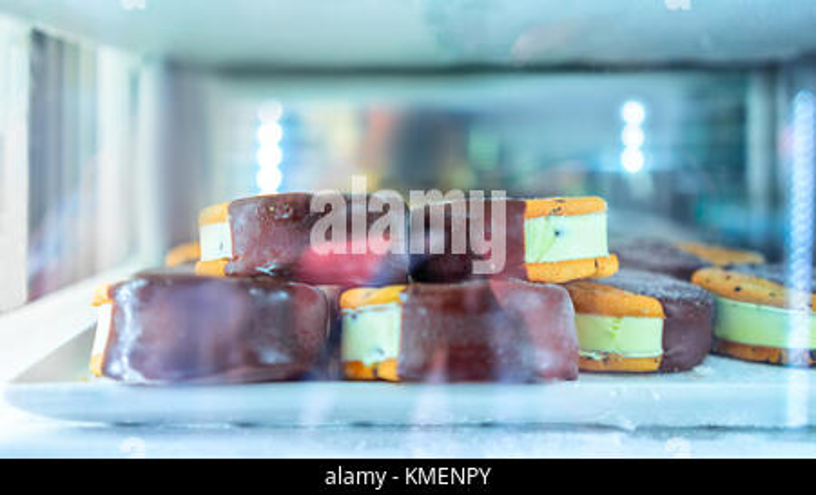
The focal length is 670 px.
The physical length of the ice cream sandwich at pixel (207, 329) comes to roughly eight centimetres.
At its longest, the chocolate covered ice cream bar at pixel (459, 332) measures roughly eight centimetres.
